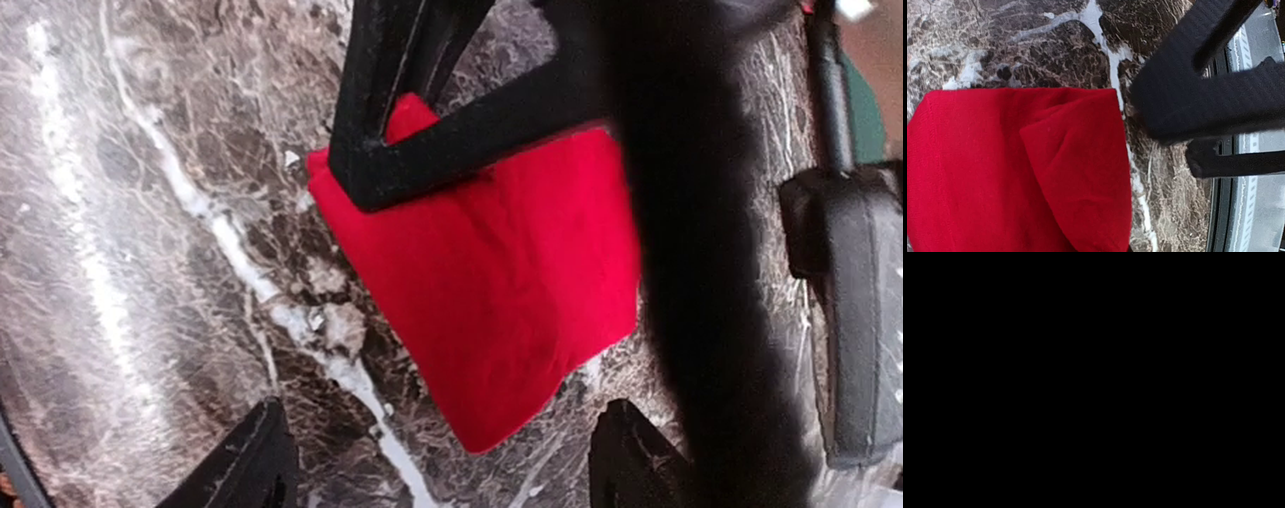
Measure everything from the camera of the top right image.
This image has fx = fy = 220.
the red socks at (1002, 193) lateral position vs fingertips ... Left by 38 mm
